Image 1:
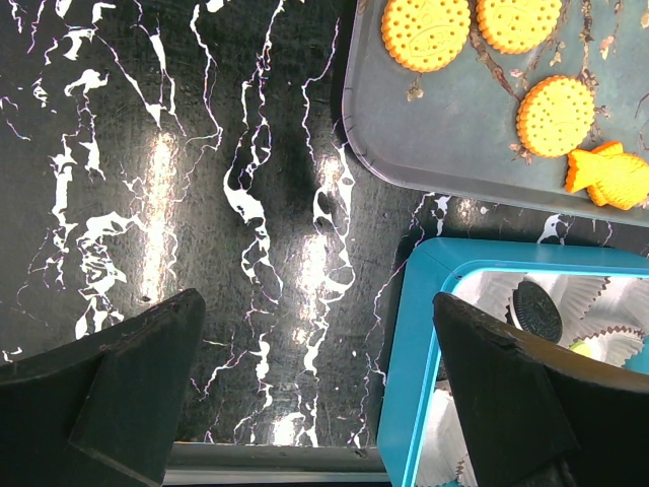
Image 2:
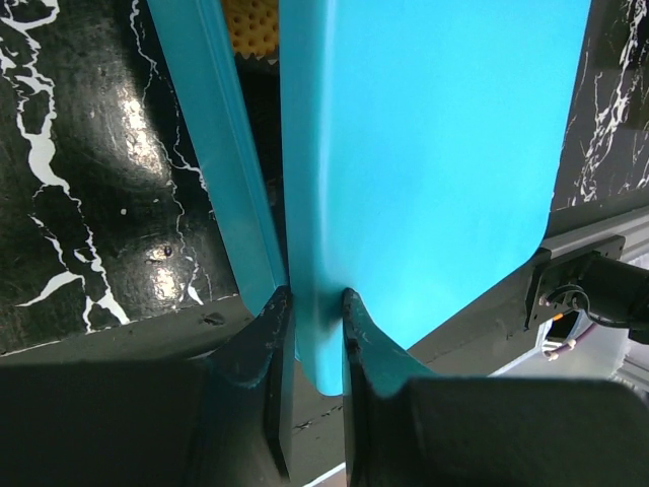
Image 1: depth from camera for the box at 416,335 9.6 inches.
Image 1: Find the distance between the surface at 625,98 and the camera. 10.0 inches.
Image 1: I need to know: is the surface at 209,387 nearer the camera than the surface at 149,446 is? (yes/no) No.
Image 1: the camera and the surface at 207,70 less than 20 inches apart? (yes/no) Yes.
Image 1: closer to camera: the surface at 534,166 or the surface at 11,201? The surface at 11,201.
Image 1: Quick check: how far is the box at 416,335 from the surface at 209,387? 5.6 inches.
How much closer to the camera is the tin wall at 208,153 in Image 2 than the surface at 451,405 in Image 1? 5.2 inches.
